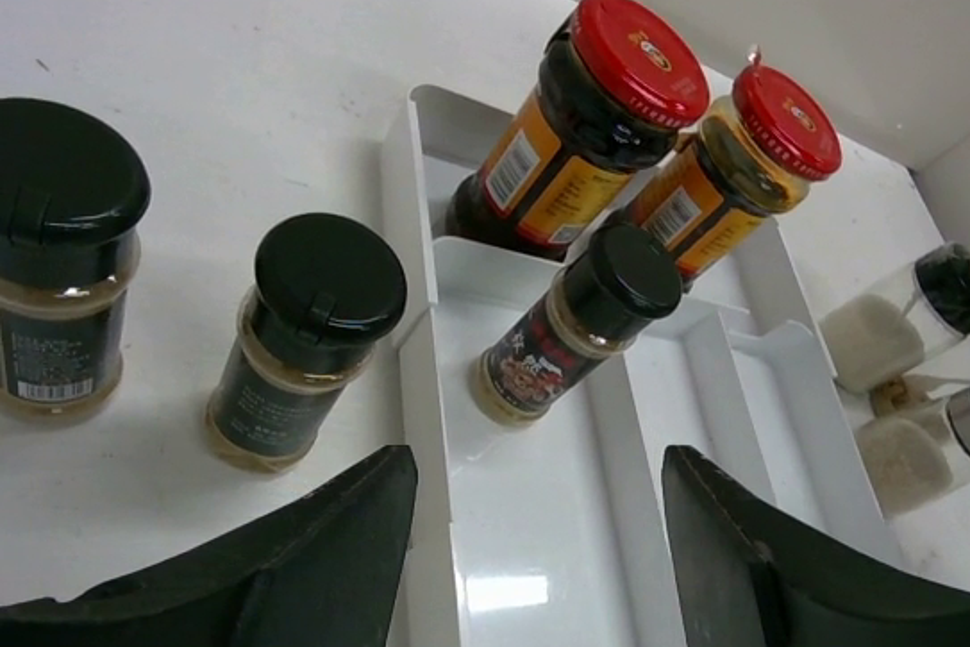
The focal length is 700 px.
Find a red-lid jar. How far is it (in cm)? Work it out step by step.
Location: (769, 142)
Edge pixels: (697, 134), (770, 213)
Span in the image = √((770 − 697)² + (213 − 134)²) = 108 px
True span ≈ 5.2 cm
Distance = focal length × true span / span in the image = 700 × 5.2 / 108 = 33.7 cm
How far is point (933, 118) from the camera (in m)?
0.789
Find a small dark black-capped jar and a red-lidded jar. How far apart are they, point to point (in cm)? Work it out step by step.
Small dark black-capped jar: at (327, 297), depth ≈ 18.1 cm
Red-lidded jar: at (620, 83), depth ≈ 25.8 cm
Difference in the image plane ≈ 12.2 cm
Depth difference = 25.8 − 18.1 = 7.7 cm
Straight-line distance = √(difference in the image plane² + depth difference²) = √(12.2² + 7.7²) = 14.4 cm
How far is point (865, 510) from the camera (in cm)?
39.2
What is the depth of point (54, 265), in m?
0.162
